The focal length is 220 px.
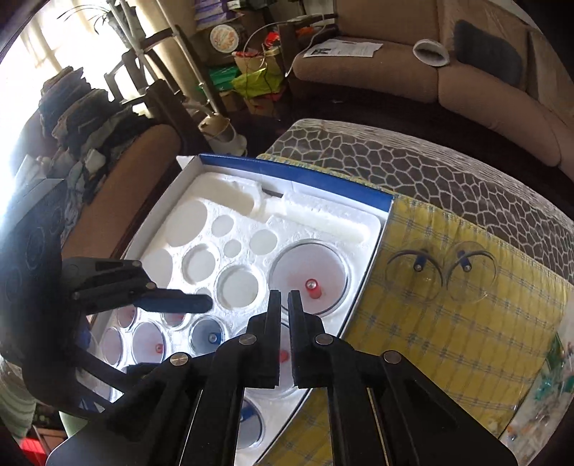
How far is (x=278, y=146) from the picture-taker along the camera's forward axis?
41.7 cm

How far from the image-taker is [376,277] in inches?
9.89

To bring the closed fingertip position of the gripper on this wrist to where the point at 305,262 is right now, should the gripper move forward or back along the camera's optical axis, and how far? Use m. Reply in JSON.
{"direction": "forward", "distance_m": 0.072}

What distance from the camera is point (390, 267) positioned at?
25.2cm

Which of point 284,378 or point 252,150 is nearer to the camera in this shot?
point 284,378

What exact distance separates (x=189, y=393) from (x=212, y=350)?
0.454ft

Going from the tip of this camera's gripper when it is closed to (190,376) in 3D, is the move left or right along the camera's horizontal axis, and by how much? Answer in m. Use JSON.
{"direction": "left", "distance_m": 0.033}

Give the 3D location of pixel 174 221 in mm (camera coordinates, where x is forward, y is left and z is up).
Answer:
(272, 144, 22)

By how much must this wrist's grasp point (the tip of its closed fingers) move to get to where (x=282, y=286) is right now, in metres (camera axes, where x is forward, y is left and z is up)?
(0.067, 0.001, -0.007)

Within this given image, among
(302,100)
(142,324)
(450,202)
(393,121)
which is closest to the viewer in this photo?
(142,324)

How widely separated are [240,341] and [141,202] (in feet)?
2.421

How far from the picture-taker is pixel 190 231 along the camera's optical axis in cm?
25.6

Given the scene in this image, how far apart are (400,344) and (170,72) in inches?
63.86

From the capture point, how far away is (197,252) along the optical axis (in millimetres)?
239

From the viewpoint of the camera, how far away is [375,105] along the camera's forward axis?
73.9cm

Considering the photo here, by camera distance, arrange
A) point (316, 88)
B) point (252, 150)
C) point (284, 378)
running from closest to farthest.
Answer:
1. point (284, 378)
2. point (316, 88)
3. point (252, 150)

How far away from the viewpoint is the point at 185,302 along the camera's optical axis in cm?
14.5

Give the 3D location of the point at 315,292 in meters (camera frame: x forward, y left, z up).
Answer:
(0.198, -0.031, -0.051)

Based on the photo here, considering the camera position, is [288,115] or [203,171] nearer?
[203,171]

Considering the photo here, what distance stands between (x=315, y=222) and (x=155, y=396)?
0.197 metres

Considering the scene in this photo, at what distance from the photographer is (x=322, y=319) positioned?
0.170m

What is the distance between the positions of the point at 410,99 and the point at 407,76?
94 millimetres

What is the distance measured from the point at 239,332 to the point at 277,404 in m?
0.073

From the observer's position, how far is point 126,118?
57.2 centimetres

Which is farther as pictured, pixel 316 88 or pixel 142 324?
pixel 316 88

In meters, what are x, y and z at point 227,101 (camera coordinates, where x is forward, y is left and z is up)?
(1.247, 0.361, 0.918)

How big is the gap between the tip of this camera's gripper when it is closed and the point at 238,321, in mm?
81
